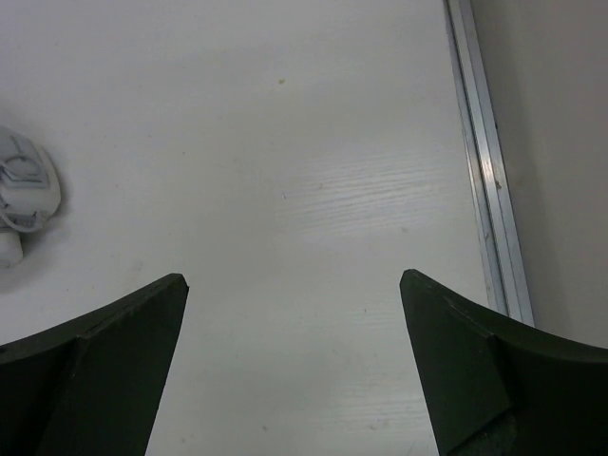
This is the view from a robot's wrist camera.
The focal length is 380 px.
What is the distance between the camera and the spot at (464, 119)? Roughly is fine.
In camera coordinates, the spot at (464, 119) has a depth of 37 centimetres.
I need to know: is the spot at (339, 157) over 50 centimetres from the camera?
no
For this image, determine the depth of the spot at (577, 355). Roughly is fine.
Looking through the camera, the spot at (577, 355) is about 6 centimetres away.
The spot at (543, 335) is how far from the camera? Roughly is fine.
From the viewpoint of this photo, the spot at (543, 335) is 8 centimetres away.
